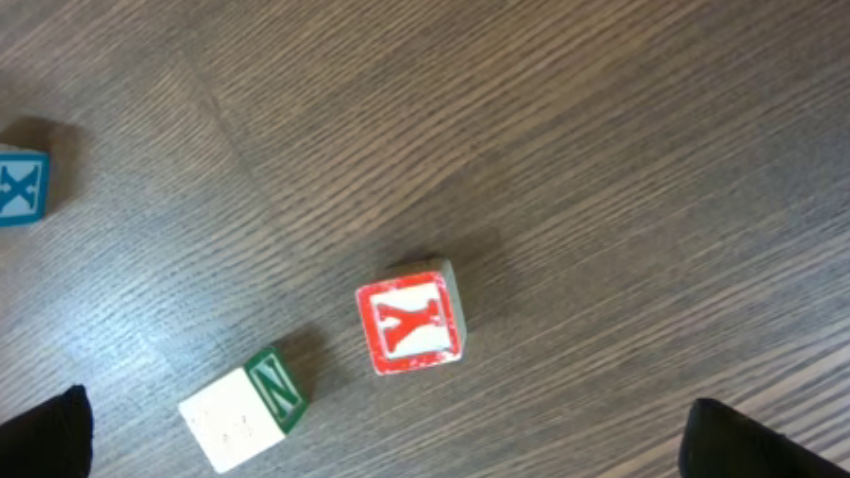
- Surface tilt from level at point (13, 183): 89°
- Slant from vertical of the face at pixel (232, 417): 89°
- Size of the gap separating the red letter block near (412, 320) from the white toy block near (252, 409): 38 millimetres
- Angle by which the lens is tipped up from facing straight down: 10°
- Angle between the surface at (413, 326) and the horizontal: 1°
